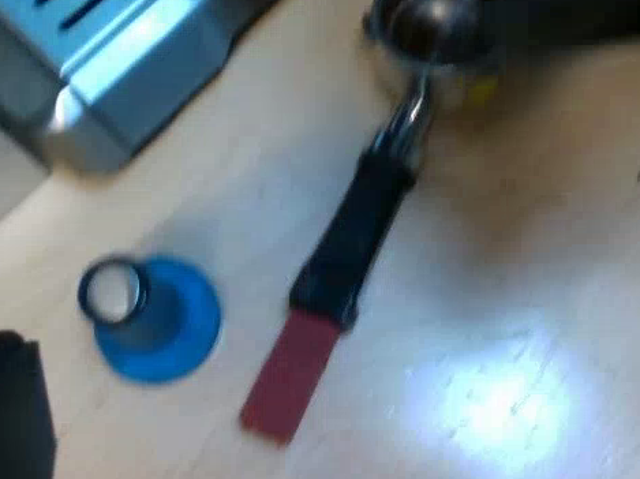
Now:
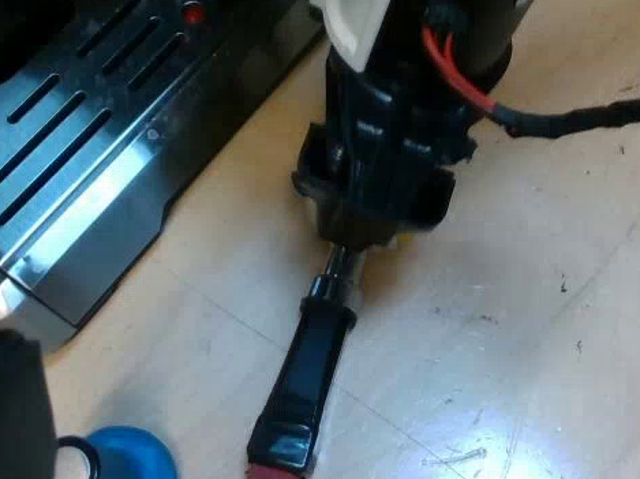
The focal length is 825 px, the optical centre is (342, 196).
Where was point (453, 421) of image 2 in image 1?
[504, 297]
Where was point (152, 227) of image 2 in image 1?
[217, 58]
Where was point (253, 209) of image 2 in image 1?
[323, 53]
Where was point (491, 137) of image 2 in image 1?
hidden
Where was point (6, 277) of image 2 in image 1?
[65, 87]
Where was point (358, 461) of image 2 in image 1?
[401, 323]
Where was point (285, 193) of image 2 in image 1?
[357, 39]
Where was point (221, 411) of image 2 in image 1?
[269, 254]
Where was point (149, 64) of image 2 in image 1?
out of view
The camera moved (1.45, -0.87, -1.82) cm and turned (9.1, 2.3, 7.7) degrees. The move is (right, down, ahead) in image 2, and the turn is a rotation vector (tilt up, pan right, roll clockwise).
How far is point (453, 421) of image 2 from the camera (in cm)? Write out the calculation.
Same point in image 1: (504, 297)
Lens distortion: small
Corrected for the turn = (504, 297) rotated by (-9.1, -2.3, -7.7) degrees = (496, 411)
Disparity in x = 496 - 453 = 43 px
Pixels from centre = 496 - 342 = 154 px
Depth = (focal length × move right - pixels from centre × move ahead) / disparity = (825 × 1.45 - 154 × (-1.82)) / 43 = (1196.25 - (-280.28)) / 43 = 1476.53 / 43 = 34.3 cm
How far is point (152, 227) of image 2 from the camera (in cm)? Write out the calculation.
Same point in image 1: (217, 58)
Lens distortion: small
Corrected for the turn = (217, 58) rotated by (-9.1, -2.3, -7.7) degrees = (176, 209)
Disparity in x = 176 - 152 = 24 px
Pixels from centre = 176 - 342 = -166 px
Depth = (focal length × move right - pixels from centre × move ahead) / disparity = (825 × 1.45 - (-166) × (-1.82)) / 24 = (1196.25 - 302.12) / 24 = 894.13 / 24 = 37.3 cm
